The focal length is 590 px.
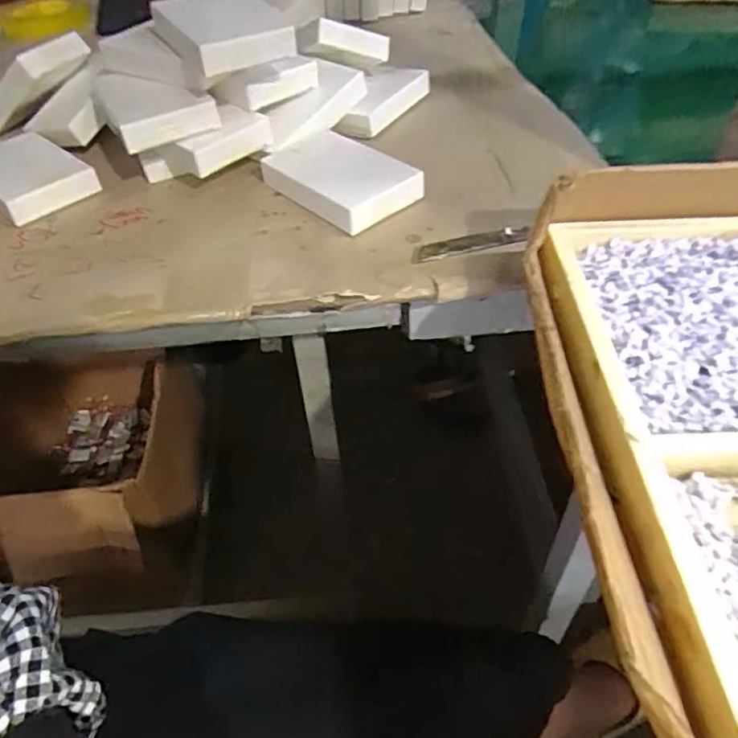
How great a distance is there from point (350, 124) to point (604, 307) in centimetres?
29.5

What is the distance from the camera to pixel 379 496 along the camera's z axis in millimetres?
1174

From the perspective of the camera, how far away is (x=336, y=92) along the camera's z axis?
0.49 meters

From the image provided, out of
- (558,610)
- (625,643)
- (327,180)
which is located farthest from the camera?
(558,610)

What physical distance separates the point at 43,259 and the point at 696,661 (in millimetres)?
446

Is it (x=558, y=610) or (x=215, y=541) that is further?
(x=215, y=541)

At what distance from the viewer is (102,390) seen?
1.13 m

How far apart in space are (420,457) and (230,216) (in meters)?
0.86

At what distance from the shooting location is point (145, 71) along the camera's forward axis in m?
0.48

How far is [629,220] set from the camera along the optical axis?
0.35 metres

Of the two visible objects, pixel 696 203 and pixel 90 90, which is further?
pixel 90 90

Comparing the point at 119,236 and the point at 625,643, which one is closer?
the point at 625,643

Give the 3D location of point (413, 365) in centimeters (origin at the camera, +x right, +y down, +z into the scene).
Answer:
(10.1, -0.8, 133.1)

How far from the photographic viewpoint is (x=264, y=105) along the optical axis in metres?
0.47

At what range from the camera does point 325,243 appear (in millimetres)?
412

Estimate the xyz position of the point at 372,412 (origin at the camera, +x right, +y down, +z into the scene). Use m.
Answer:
(0.008, 0.096, 1.292)

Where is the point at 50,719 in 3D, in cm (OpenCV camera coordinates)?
(-14.3, 15.7, 26.4)

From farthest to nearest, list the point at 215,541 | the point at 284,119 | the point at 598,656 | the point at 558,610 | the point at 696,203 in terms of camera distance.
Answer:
1. the point at 215,541
2. the point at 598,656
3. the point at 558,610
4. the point at 284,119
5. the point at 696,203

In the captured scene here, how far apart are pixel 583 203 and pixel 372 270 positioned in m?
0.13

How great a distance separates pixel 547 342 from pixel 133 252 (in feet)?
0.97

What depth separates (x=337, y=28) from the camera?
52.0cm

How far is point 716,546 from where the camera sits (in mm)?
229

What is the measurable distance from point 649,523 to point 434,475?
986 millimetres
